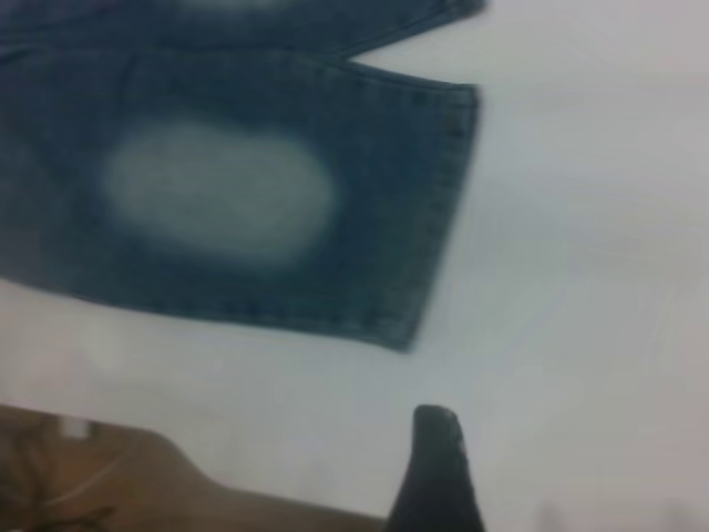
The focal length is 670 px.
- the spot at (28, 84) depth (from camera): 0.554m
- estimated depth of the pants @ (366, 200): 0.466m
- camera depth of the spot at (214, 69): 0.530m
